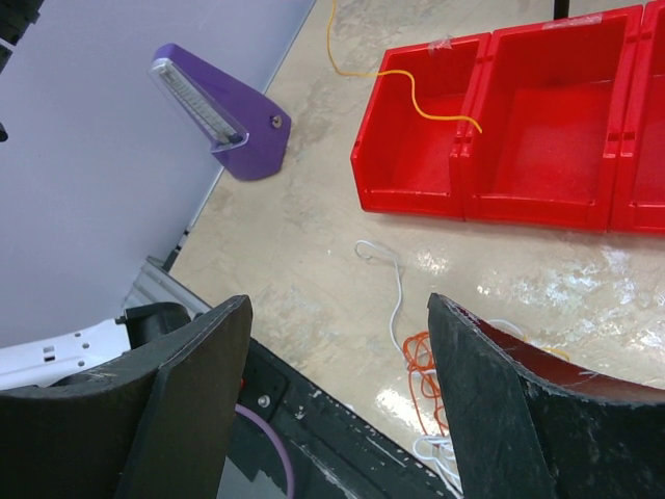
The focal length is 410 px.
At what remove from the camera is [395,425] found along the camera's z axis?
39.7 centimetres

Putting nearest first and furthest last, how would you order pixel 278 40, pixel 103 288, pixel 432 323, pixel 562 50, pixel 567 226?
pixel 432 323, pixel 567 226, pixel 562 50, pixel 103 288, pixel 278 40

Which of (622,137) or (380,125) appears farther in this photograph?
(380,125)

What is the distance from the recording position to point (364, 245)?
488 millimetres

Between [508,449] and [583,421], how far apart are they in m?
0.029

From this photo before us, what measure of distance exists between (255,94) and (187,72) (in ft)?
0.345

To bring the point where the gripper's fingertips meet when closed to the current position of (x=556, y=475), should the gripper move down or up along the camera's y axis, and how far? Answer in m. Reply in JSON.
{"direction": "down", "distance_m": 0.017}

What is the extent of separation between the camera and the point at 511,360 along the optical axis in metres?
0.085

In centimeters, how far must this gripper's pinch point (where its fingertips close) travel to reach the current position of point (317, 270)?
36.4

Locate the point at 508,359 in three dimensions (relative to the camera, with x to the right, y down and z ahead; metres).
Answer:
(0.035, 0.022, 0.086)

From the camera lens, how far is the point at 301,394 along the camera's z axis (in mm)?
462

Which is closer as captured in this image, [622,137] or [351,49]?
[622,137]

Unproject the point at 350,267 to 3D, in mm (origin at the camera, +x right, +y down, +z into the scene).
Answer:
(12, 14, 487)

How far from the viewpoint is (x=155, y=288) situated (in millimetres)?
677

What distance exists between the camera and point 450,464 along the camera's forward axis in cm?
36.0

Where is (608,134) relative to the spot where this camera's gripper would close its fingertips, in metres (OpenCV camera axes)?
(0.204, -0.110, 0.157)

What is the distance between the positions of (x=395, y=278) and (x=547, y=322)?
157 mm

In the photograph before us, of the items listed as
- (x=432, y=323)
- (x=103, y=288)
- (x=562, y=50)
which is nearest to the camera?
(x=432, y=323)

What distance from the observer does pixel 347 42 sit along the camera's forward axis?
0.632m

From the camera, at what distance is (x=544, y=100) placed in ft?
1.392

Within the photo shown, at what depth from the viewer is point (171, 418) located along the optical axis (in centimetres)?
8.1

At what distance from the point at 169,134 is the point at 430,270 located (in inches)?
19.38

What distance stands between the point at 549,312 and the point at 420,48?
300 mm

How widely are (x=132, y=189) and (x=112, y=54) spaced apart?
0.643ft

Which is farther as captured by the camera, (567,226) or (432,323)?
(567,226)

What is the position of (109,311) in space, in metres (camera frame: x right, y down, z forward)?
(-0.393, 0.094, 0.689)

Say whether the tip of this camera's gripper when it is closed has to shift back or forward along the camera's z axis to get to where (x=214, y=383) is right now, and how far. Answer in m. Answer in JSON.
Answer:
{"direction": "back", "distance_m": 0.042}
